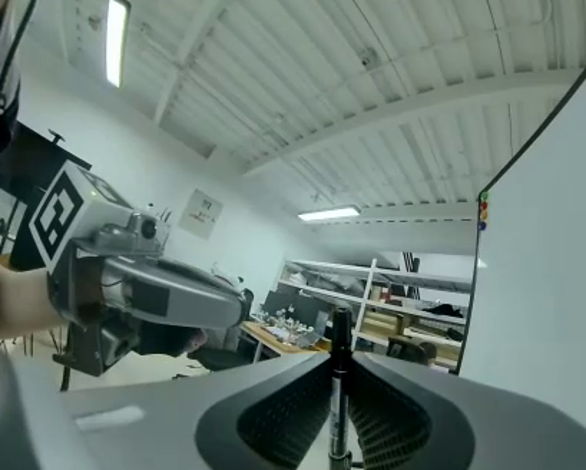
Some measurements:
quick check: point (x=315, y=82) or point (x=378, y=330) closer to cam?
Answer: point (x=315, y=82)
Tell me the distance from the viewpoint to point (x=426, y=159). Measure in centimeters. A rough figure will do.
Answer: 190cm
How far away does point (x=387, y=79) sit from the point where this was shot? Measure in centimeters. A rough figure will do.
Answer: 137cm
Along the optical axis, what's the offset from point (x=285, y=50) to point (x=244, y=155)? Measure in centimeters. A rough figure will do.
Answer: 179cm
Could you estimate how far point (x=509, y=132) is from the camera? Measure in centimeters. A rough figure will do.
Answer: 112cm
